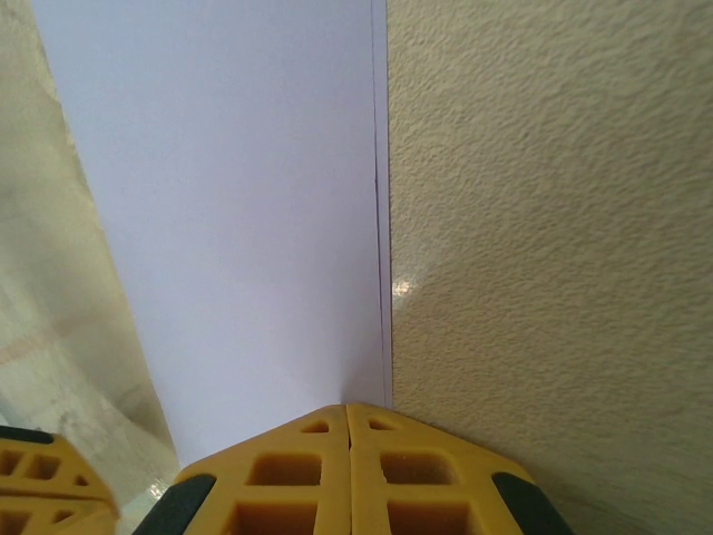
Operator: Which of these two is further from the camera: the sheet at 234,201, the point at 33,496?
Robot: the point at 33,496
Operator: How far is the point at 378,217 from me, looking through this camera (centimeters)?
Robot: approx. 6.6 centimetres
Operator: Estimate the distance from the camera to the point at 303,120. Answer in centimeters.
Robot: approx. 6.7 centimetres
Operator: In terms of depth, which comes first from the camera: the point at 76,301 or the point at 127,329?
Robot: the point at 127,329
